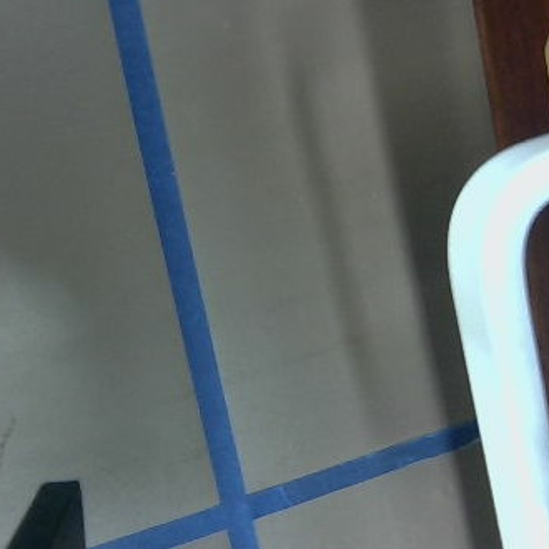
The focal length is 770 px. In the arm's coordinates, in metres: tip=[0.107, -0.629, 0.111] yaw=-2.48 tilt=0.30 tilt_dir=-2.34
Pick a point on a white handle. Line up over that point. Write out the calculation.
White handle: at (491, 365)
Going straight down, the gripper lands at: (195, 361)
Error right in the image ≈ 0.027 m
Error up in the image ≈ 0.030 m
Image right, in the arm's axes = (cos(yaw), sin(yaw)) = (cos(-2.48), sin(-2.48)) = (-0.789, -0.614)
Image up, in the arm's axes = (-sin(yaw), cos(yaw)) = (0.614, -0.789)
Move = error right * image right + error up * image up = 0.027 * (-0.789, -0.614) + 0.030 * (0.614, -0.789) = (-0.003, -0.040) m
New position = tip + move = (0.107, -0.629) + (-0.003, -0.040) = (0.104, -0.669) m
Length of the move = sqrt((-0.003)^2 + (-0.040)^2) = 0.040 m
Already lined up (within 0.02 m)? 0.040 >= 0.02, so no
